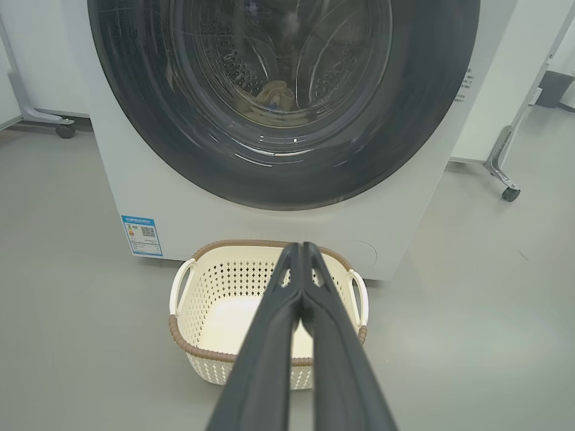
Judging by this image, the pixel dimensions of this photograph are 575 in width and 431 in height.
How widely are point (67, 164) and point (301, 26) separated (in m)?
1.017

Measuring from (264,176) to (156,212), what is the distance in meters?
0.247

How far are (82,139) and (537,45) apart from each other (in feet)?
5.773

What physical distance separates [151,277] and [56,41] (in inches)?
38.43

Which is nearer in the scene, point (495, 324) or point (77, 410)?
point (77, 410)

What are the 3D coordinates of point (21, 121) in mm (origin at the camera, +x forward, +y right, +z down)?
(1271, -1174, -414)

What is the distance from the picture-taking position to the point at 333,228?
0.577m

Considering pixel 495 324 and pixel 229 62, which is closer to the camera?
pixel 229 62

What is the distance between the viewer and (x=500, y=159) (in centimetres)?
118.8

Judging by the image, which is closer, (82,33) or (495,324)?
(82,33)

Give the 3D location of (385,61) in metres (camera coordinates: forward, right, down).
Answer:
(0.393, 0.137, -0.215)

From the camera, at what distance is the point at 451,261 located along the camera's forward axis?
2.561ft

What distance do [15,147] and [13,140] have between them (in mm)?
95

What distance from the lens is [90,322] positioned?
22.16 inches

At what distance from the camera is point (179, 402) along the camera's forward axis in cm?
46.8

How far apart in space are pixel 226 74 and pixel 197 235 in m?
0.319

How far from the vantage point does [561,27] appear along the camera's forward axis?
877 millimetres

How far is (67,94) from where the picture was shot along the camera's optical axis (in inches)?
44.22

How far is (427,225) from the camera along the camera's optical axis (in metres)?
0.900

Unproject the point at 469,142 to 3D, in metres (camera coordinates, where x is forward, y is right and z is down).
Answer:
(1.142, 0.741, -0.299)

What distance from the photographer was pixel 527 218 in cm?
98.6
